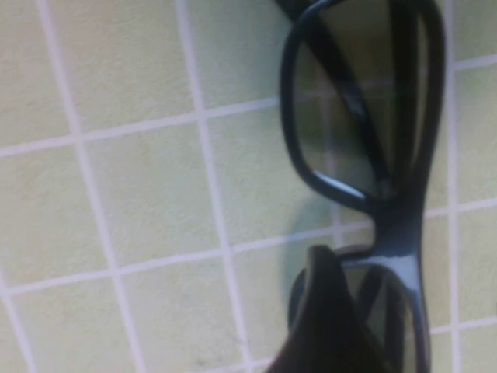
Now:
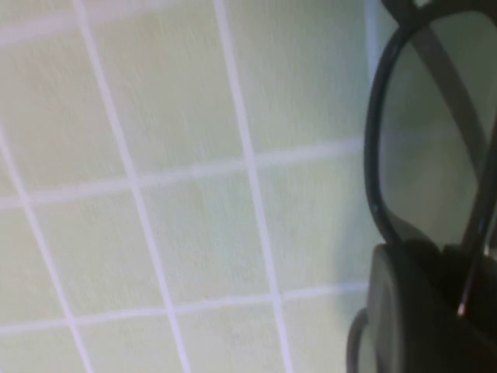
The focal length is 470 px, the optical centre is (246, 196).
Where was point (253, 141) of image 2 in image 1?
[202, 91]
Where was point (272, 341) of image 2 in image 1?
[221, 298]
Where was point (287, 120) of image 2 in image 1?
[236, 70]
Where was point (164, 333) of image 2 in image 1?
[109, 298]
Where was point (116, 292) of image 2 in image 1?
[57, 256]
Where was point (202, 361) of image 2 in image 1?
[150, 325]
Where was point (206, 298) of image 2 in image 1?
[155, 257]
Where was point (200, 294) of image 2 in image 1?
[148, 254]
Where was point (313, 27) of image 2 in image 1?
out of view
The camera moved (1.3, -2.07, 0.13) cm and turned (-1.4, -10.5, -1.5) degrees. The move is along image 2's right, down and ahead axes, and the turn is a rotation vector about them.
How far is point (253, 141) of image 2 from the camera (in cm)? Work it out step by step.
In image 1: (202, 91)
Lens distortion: small
With the camera's turn undone = (202, 91) rotated by (1.4, 10.5, 1.5) degrees = (291, 79)
Shift in y = 79 - 141 = -62 px
Pixels from centre = 79 - 196 = -117 px
Depth = (focal length * move down - pixels from centre * move ahead) / shift = (470 * (-2.07) - (-117) * 0.13) / (-62) = (-972.9 - (-15.21)) / (-62) = -957.69 / (-62) = 15.4 cm
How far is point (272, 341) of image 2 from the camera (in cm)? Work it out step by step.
In image 1: (221, 298)
Lens distortion: small
With the camera's turn undone = (221, 298) rotated by (1.4, 10.5, 1.5) degrees = (305, 287)
Shift in y = 287 - 341 = -54 px
Pixels from centre = 287 - 196 = 91 px
Depth = (focal length * move down - pixels from centre * move ahead) / shift = (470 * (-2.07) - 91 * 0.13) / (-54) = (-972.9 - 11.83) / (-54) = -984.73 / (-54) = 18.2 cm
